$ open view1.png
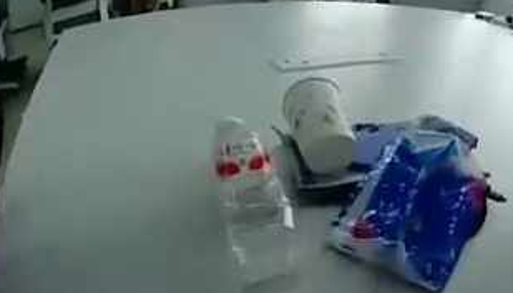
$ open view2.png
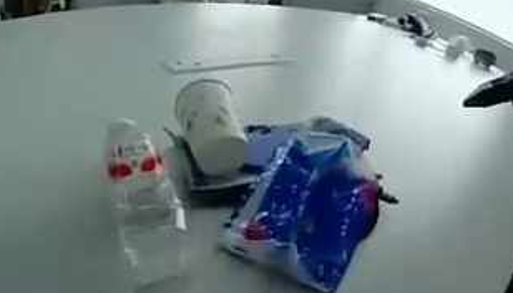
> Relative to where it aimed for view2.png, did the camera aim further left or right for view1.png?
Left.
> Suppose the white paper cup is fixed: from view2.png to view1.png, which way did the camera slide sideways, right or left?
Left.
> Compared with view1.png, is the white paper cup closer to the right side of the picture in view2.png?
No.
